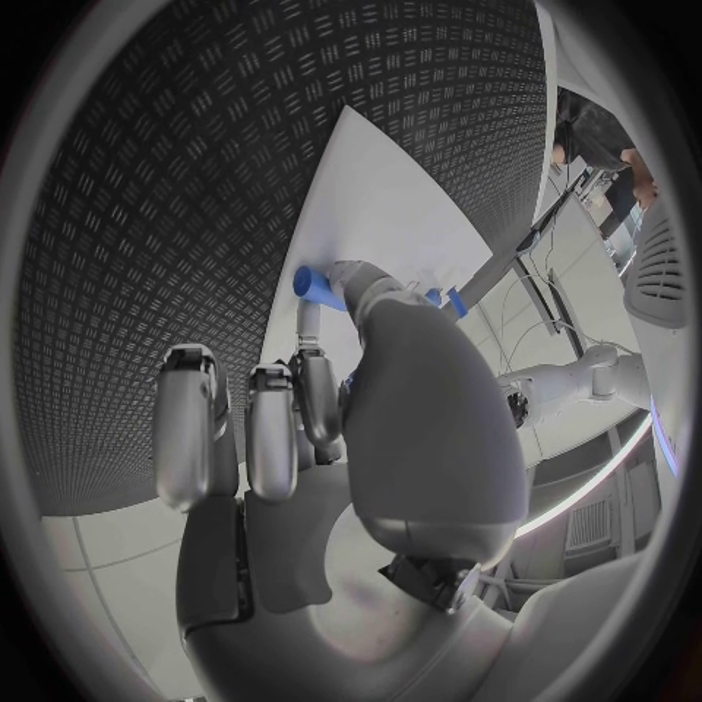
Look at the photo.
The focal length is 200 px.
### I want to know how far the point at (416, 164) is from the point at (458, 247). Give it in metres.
~0.148 m

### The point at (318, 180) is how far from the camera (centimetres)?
7.2 cm or so.

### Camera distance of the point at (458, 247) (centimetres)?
It's 19.8 cm away.

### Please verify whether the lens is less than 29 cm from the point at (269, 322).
yes

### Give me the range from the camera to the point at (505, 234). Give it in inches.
Depth: 10.8 in.

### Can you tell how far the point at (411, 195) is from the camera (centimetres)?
That's 10.2 cm.

